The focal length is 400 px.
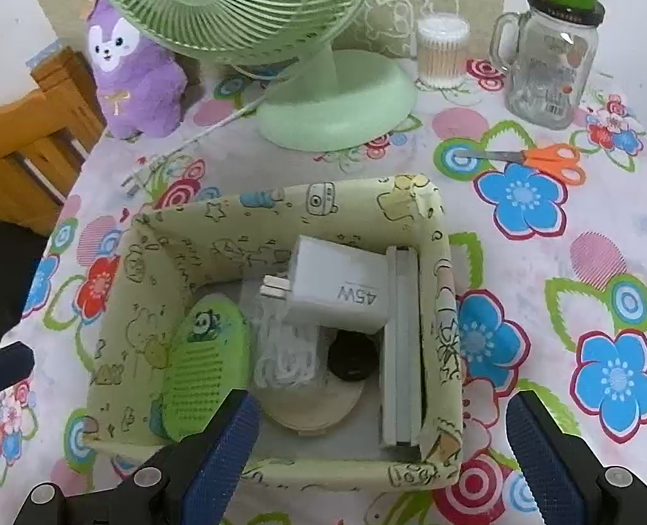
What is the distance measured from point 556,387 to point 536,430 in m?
0.180

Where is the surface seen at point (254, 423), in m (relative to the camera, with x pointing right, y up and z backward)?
(-0.022, -0.047, -0.110)

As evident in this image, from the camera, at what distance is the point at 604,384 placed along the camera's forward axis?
8.49 inches

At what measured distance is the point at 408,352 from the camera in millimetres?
212

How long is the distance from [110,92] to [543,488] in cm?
52.4

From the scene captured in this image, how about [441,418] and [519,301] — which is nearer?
[441,418]

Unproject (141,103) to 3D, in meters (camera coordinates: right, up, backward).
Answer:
(-0.223, 0.191, -0.414)

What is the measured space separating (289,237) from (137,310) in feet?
0.358

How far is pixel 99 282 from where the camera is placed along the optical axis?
35.9 cm

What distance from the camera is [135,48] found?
14.53 inches

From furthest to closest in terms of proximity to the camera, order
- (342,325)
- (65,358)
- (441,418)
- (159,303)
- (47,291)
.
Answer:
1. (47,291)
2. (65,358)
3. (159,303)
4. (342,325)
5. (441,418)

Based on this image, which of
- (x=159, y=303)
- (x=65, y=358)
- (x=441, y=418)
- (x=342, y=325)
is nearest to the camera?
(x=441, y=418)

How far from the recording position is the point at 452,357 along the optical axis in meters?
0.158

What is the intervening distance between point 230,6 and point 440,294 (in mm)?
221

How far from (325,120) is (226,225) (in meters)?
0.189

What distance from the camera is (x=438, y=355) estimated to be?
168 millimetres

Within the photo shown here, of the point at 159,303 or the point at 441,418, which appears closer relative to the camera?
the point at 441,418

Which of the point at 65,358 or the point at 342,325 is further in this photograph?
the point at 65,358

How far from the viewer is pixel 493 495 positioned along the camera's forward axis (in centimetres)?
20.0

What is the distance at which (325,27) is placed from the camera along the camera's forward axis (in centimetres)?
25.3

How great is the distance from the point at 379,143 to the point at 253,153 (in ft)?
0.425

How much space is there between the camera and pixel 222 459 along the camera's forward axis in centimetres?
8.7

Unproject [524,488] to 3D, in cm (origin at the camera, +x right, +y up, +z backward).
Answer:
(12.4, -14.3, -19.7)
